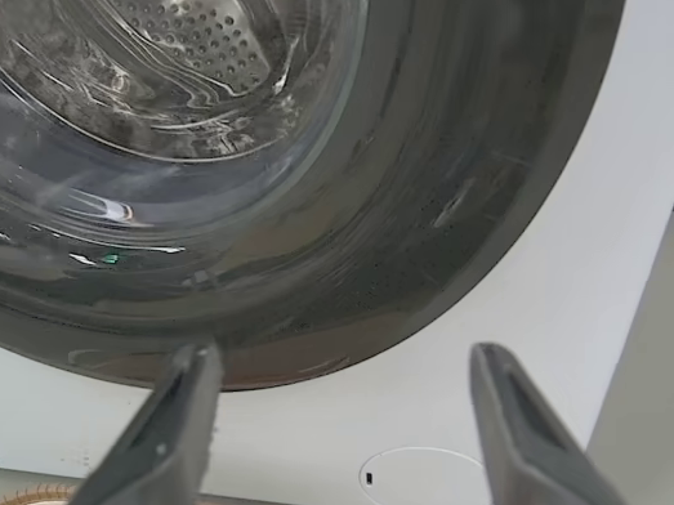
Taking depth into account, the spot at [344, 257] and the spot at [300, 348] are 7 centimetres apart.
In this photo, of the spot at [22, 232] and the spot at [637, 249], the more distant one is the spot at [22, 232].
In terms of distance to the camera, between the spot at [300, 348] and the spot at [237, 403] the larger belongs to the spot at [237, 403].
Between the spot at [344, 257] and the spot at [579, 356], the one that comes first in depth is the spot at [344, 257].
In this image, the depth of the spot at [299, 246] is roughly 36 centimetres.
